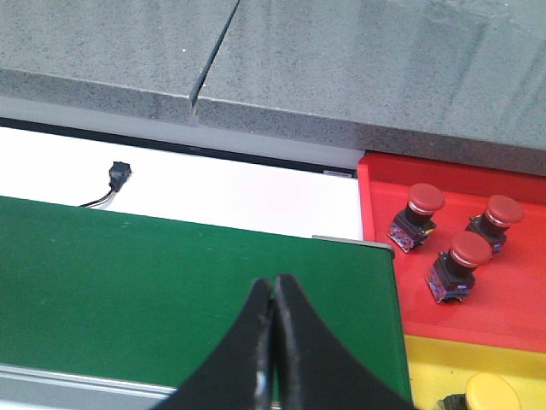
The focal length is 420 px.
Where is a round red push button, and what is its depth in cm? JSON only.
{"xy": [425, 196], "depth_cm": 43.8}
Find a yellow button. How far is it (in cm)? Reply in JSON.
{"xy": [488, 390], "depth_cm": 29.9}
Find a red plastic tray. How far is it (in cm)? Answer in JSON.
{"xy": [503, 312], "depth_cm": 43.5}
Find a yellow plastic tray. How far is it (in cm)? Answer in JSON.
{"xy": [442, 365], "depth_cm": 38.6}
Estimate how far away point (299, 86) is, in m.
0.539
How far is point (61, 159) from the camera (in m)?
0.538
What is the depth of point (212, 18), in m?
0.661
